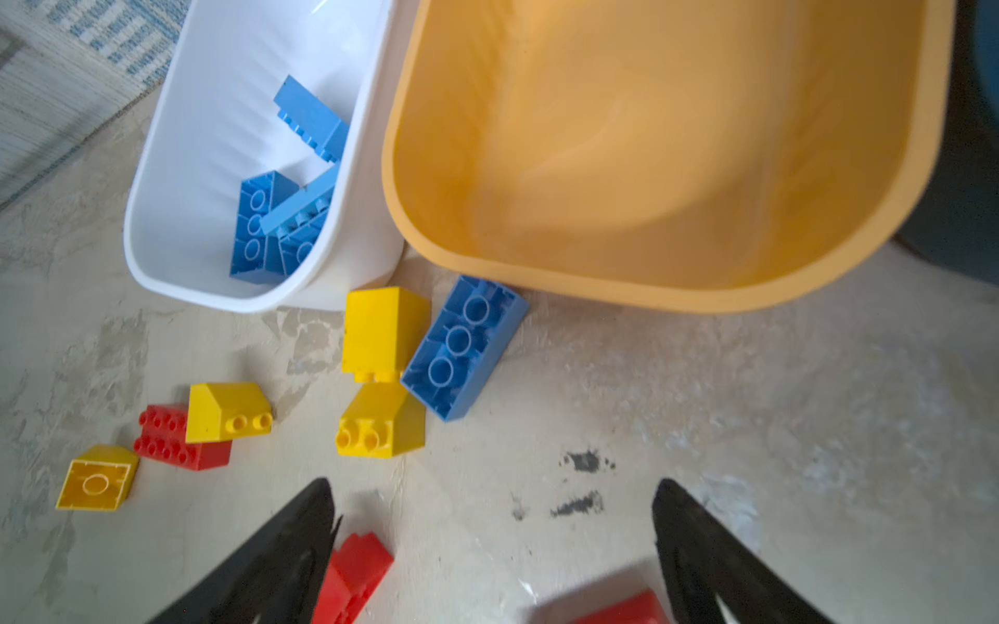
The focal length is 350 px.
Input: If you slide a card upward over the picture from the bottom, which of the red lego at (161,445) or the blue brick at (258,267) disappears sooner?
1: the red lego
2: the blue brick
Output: 1
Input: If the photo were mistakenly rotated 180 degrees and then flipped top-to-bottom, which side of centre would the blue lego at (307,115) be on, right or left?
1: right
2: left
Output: 1
